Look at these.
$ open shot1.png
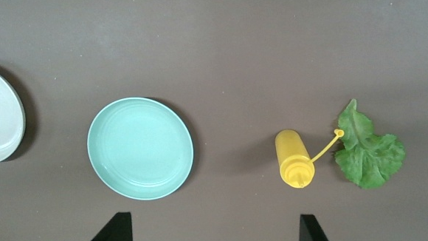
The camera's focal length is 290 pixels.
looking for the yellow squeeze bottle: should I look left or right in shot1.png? right
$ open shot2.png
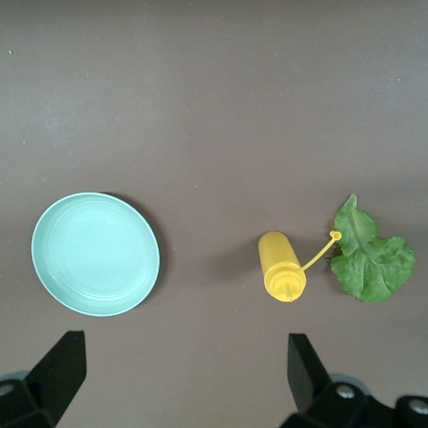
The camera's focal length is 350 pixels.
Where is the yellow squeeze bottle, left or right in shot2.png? right
